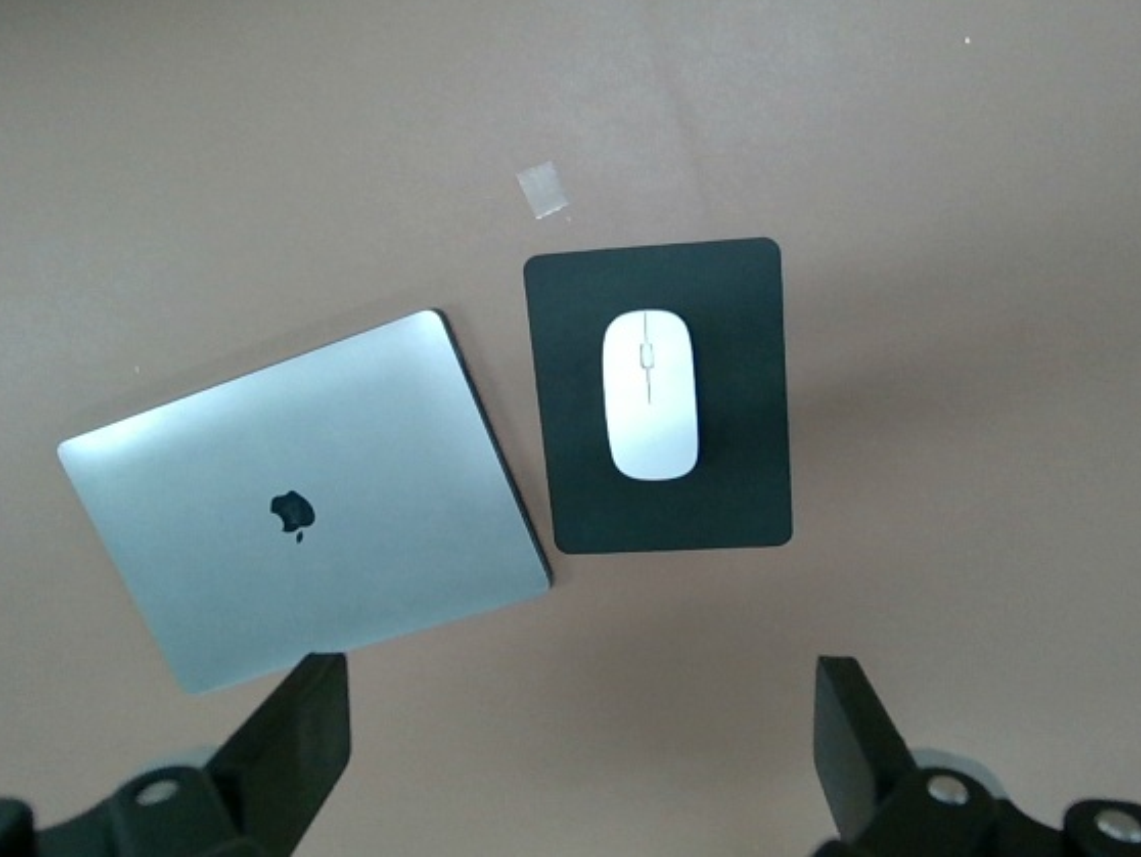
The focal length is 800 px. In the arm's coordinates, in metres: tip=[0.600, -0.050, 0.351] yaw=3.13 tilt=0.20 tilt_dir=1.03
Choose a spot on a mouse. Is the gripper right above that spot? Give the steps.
Mouse: at (653, 428)
Where the gripper would land: (672, 332)
Gap right in the picture ≈ -0.012 m
Gap up in the picture ≈ -0.061 m
Picture right, in the arm's axes = (cos(yaw), sin(yaw)) = (cos(3.13), sin(3.13)) = (-1.000, 0.012)
Picture up, in the arm's axes = (-sin(yaw), cos(yaw)) = (-0.012, -1.000)
Move = gap right × picture right + gap up × picture up = -0.012 × (-1.000, 0.012) + (-0.061) × (-0.012, -1.000) = (0.013, 0.061) m
New position = tip + move = (0.600, -0.050) + (0.013, 0.061) = (0.613, 0.011) m
Length of the move = √(0.013² + 0.061²) = 0.062 m
Lined up (within 0.02 m)? 0.062 ≥ 0.02, so no
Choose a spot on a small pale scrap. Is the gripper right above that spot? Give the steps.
Small pale scrap: at (538, 183)
Where the gripper would land: (672, 332)
Gap right in the picture ≈ -0.083 m
Gap up in the picture ≈ 0.093 m
Picture right, in the arm's axes = (cos(yaw), sin(yaw)) = (cos(3.13), sin(3.13)) = (-1.000, 0.012)
Picture up, in the arm's axes = (-sin(yaw), cos(yaw)) = (-0.012, -1.000)
Move = gap right × picture right + gap up × picture up = -0.083 × (-1.000, 0.012) + 0.093 × (-0.012, -1.000) = (0.082, -0.094) m
New position = tip + move = (0.600, -0.050) + (0.082, -0.094) = (0.682, -0.144) m
Length of the move = √(0.082² + (-0.094)²) = 0.125 m
Lined up (within 0.02 m)? 0.125 ≥ 0.02, so no
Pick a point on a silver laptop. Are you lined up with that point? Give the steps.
Silver laptop: at (315, 504)
Where the gripper would land: (672, 332)
Gap right in the picture ≈ -0.247 m
Gap up in the picture ≈ -0.119 m
Picture right, in the arm's axes = (cos(yaw), sin(yaw)) = (cos(3.13), sin(3.13)) = (-1.000, 0.012)
Picture up, in the arm's axes = (-sin(yaw), cos(yaw)) = (-0.012, -1.000)
Move = gap right × picture right + gap up × picture up = -0.247 × (-1.000, 0.012) + (-0.119) × (-0.012, -1.000) = (0.248, 0.116) m
New position = tip + move = (0.600, -0.050) + (0.248, 0.116) = (0.848, 0.066) m
Length of the move = √(0.248² + 0.116²) = 0.274 m
Lined up (within 0.02 m)? 0.274 ≥ 0.02, so no
